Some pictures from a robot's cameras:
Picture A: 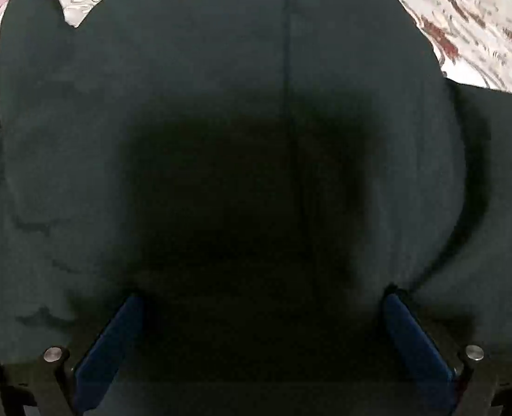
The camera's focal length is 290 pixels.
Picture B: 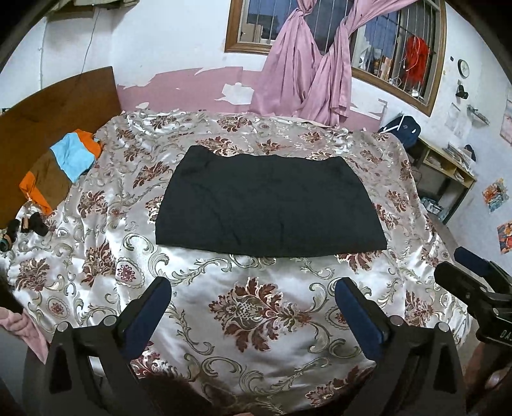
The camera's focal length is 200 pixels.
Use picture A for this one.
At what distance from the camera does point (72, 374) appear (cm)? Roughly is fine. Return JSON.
{"value_cm": 6}
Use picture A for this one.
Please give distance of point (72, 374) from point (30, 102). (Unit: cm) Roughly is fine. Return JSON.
{"value_cm": 13}
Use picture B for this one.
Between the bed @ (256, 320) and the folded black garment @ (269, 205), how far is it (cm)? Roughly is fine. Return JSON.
{"value_cm": 26}
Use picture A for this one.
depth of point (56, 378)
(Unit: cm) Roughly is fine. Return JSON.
{"value_cm": 5}
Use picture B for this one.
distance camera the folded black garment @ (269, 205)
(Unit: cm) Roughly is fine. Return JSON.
{"value_cm": 47}
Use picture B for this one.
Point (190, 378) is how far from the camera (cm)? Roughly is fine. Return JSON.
{"value_cm": 27}
